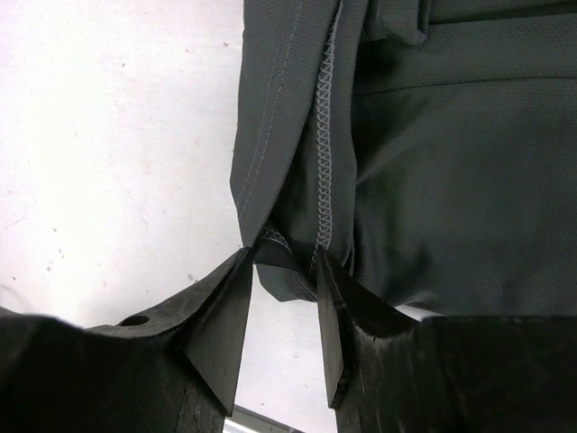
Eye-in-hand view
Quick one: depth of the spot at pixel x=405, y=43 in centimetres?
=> It's 13.1 centimetres away.
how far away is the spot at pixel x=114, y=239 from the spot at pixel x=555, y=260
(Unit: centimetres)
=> 23.9 centimetres
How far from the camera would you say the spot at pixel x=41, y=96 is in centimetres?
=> Roughly 22.0 centimetres from the viewpoint.
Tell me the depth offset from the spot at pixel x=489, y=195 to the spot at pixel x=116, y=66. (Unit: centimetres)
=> Looks like 5.3 centimetres.
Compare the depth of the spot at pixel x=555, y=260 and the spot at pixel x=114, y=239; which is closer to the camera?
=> The spot at pixel x=555, y=260, it seems.
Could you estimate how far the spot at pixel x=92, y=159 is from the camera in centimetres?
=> The depth is 21.9 centimetres.
